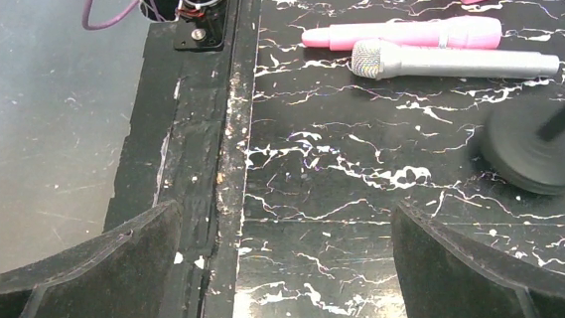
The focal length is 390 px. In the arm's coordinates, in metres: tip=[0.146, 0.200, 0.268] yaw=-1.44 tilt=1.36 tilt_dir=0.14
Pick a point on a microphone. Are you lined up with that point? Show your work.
Microphone: at (376, 59)
Going straight down, the gripper lands at: (306, 305)
Gap right in the image: about 0.088 m
Gap up in the image: about 0.258 m
Image right, in the arm's axes = (cos(yaw), sin(yaw)) = (cos(-1.44), sin(-1.44)) = (0.130, -0.991)
Image up, in the arm's axes = (-sin(yaw), cos(yaw)) = (0.991, 0.130)
Move = gap right * image right + gap up * image up = 0.088 * (0.130, -0.991) + 0.258 * (0.991, 0.130) = (0.267, -0.054) m
New position = tip + move = (0.146, 0.200) + (0.267, -0.054) = (0.413, 0.146) m
Length of the move = sqrt(0.267^2 + (-0.054)^2) = 0.272 m
Lined up (within 0.02 m)? 0.272 >= 0.02, so no
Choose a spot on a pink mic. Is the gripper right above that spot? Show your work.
Pink mic: at (458, 32)
Going straight down, the gripper lands at: (306, 305)
Gap right in the image: about 0.189 m
Gap up in the image: about 0.296 m
Image right, in the arm's axes = (cos(yaw), sin(yaw)) = (cos(-1.44), sin(-1.44)) = (0.130, -0.991)
Image up, in the arm's axes = (-sin(yaw), cos(yaw)) = (0.991, 0.130)
Move = gap right * image right + gap up * image up = 0.189 * (0.130, -0.991) + 0.296 * (0.991, 0.130) = (0.318, -0.149) m
New position = tip + move = (0.146, 0.200) + (0.318, -0.149) = (0.464, 0.051) m
Length of the move = sqrt(0.318^2 + (-0.149)^2) = 0.351 m
Lined up (within 0.02 m)? 0.351 >= 0.02, so no
